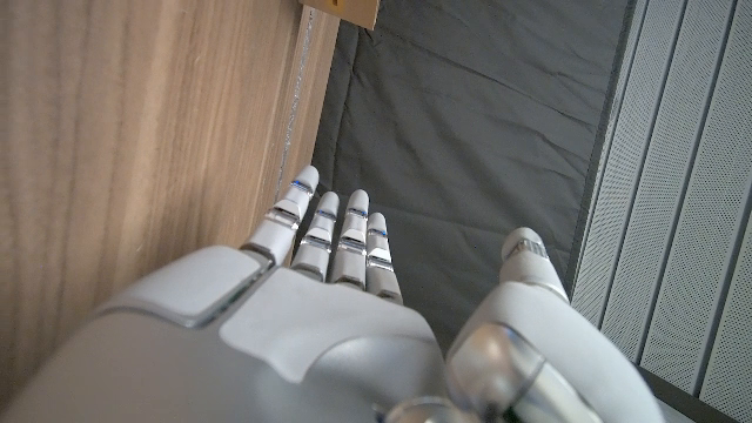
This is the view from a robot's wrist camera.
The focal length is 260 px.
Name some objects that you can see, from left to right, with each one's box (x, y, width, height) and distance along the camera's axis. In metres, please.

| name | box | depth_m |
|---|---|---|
| dark gray fabric sheet | [313, 0, 314, 348] | 0.708 |
| gray perforated metal panel | [572, 0, 112, 325] | 1.373 |
| gray perforated metal panel | [602, 0, 131, 362] | 1.247 |

